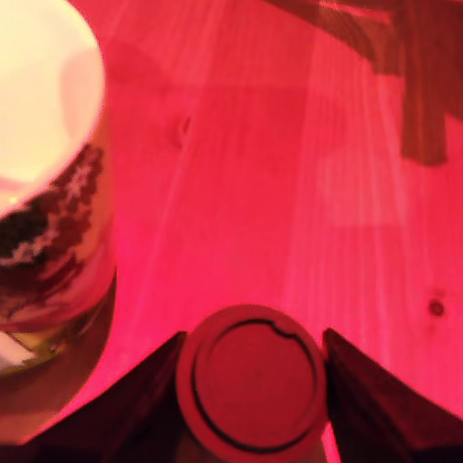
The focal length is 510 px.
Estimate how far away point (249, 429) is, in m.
0.105
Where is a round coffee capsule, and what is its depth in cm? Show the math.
Location: (249, 366)
Opposite edges: (177, 389), (325, 384)
Size in the image = √((325 − 177)² + (389 − 384)²) = 148 px
Physical size ≈ 3.2 cm
Depth = focal length × physical size ÷ size in the image = 510 × 3.2 ÷ 148 = 11.0 cm
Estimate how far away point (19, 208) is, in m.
0.085
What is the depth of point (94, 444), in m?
0.080
